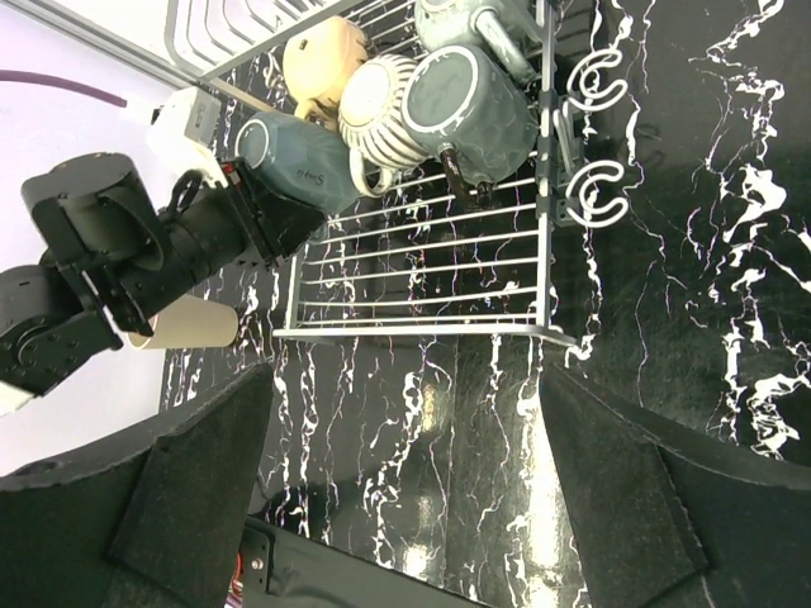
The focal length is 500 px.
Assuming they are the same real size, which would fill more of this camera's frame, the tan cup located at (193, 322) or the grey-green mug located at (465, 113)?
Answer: the grey-green mug
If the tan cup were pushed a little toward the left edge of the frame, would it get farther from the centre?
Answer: yes
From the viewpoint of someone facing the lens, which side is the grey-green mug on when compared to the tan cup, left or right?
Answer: left
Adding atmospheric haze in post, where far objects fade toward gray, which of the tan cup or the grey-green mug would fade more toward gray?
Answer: the tan cup
